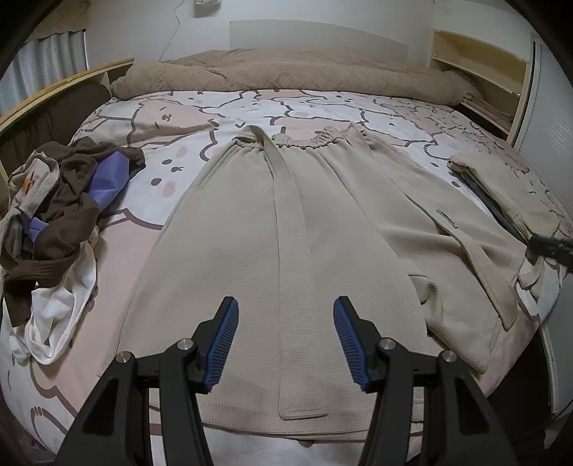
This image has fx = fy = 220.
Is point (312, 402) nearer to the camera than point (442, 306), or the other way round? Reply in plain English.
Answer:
Between point (442, 306) and point (312, 402), the one more in the foreground is point (312, 402).
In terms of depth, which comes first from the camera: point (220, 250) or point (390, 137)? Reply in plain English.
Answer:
Between point (220, 250) and point (390, 137), the one closer to the camera is point (220, 250).
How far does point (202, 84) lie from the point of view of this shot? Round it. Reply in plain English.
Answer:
From where the picture was taken, point (202, 84) is about 69 cm away.
